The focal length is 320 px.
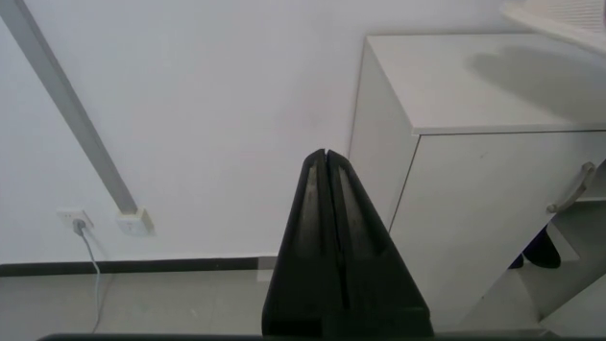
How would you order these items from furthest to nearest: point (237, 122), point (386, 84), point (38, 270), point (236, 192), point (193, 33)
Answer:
point (38, 270) > point (236, 192) > point (237, 122) > point (193, 33) > point (386, 84)

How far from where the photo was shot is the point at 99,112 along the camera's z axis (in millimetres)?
544

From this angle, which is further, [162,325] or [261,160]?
[162,325]

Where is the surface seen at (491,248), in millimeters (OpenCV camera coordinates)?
(275, 114, 459)

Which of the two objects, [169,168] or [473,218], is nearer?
[473,218]

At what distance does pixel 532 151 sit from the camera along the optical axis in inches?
13.25

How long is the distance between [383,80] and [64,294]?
0.95 m

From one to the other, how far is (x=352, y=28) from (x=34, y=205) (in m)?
0.75

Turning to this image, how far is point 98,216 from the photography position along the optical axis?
70.9 centimetres

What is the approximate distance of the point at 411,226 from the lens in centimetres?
39.9

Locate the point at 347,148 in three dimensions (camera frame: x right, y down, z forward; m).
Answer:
(0.085, -0.043, 0.617)

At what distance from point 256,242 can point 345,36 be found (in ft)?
1.76

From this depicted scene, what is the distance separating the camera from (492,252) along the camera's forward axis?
466 mm

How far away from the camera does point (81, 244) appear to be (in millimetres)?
770

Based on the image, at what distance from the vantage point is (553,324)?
66.0 cm

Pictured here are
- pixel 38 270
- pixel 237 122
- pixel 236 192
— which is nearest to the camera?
pixel 237 122

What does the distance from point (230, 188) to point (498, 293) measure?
26.25 inches

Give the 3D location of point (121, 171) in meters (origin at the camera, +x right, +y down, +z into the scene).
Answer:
(-0.367, 0.002, 0.629)

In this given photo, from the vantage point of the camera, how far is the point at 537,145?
0.33m

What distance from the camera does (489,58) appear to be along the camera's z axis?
41.7 cm

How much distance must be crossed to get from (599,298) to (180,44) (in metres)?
0.84

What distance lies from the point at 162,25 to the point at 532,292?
0.91m
